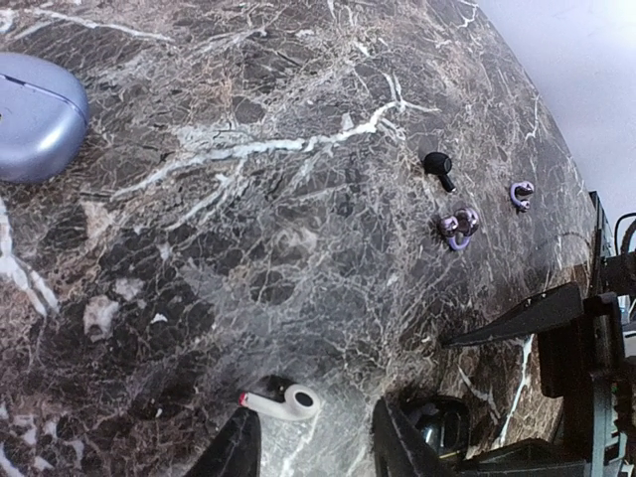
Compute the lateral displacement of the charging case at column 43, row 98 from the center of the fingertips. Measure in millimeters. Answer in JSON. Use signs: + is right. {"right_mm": -93}
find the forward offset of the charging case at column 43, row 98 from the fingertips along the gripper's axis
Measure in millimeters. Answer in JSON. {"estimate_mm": 34}
